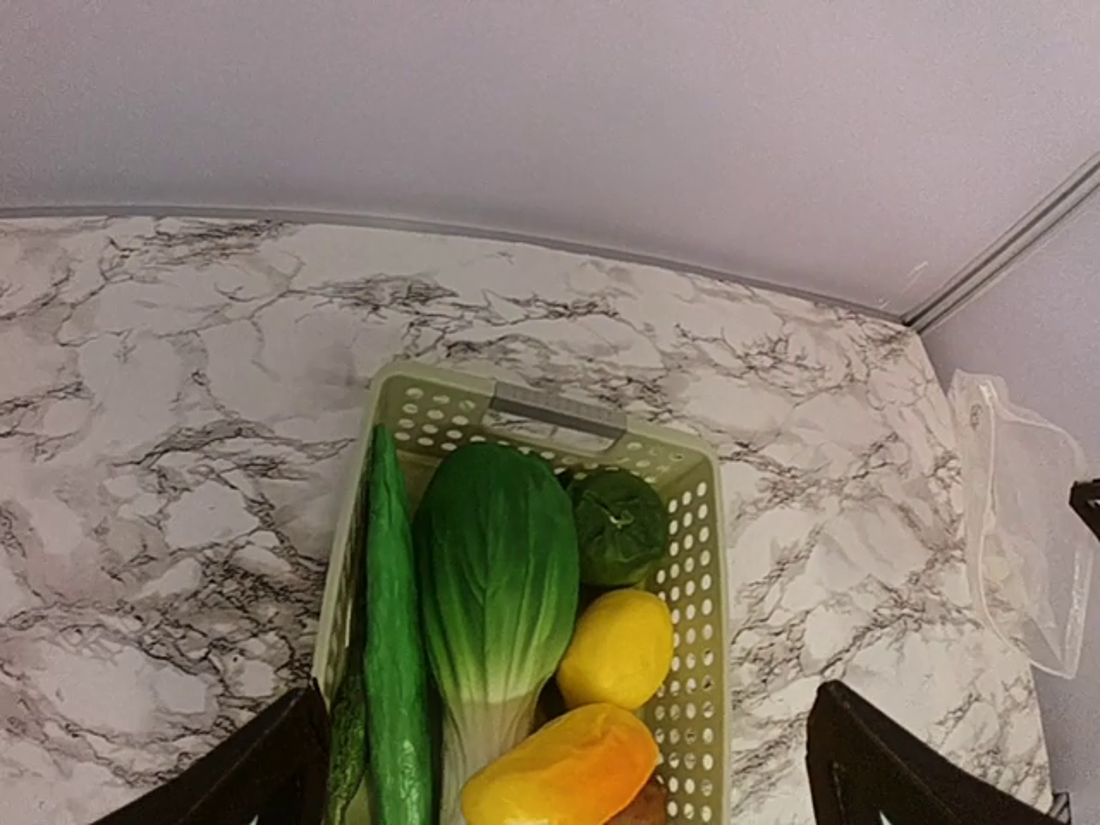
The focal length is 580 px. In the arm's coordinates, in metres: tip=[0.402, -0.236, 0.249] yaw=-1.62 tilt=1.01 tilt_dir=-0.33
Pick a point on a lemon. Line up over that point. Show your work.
Lemon: at (616, 662)
Going straight down, the gripper lands at: (411, 721)
Error right in the picture ≈ 0.105 m
Error up in the picture ≈ 0.033 m
Picture right, in the arm's axes = (cos(yaw), sin(yaw)) = (cos(-1.62), sin(-1.62)) = (-0.049, -0.999)
Picture up, in the arm's axes = (-sin(yaw), cos(yaw)) = (0.999, -0.049)
Move = error right × picture right + error up × picture up = 0.105 × (-0.049, -0.999) + 0.033 × (0.999, -0.049) = (0.028, -0.107) m
Target = tip + move = (0.402, -0.236) + (0.028, -0.107) = (0.430, -0.343) m
Length of the move = √(0.028² + (-0.107)²) = 0.111 m
Lined up before moving (within 0.02 m)? 0.111 ≥ 0.02, so no
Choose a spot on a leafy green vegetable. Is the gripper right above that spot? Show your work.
Leafy green vegetable: at (494, 537)
Going straight down, the gripper lands at: (411, 721)
Error right in the picture ≈ 0.032 m
Error up in the picture ≈ 0.092 m
Picture right, in the arm's axes = (cos(yaw), sin(yaw)) = (cos(-1.62), sin(-1.62)) = (-0.049, -0.999)
Picture up, in the arm's axes = (-sin(yaw), cos(yaw)) = (0.999, -0.049)
Move = error right × picture right + error up × picture up = 0.032 × (-0.049, -0.999) + 0.092 × (0.999, -0.049) = (0.090, -0.036) m
Target = tip + move = (0.402, -0.236) + (0.090, -0.036) = (0.492, -0.272) m
Length of the move = √(0.090² + (-0.036)²) = 0.097 m
Lined up (within 0.02 m)? 0.097 ≥ 0.02, so no
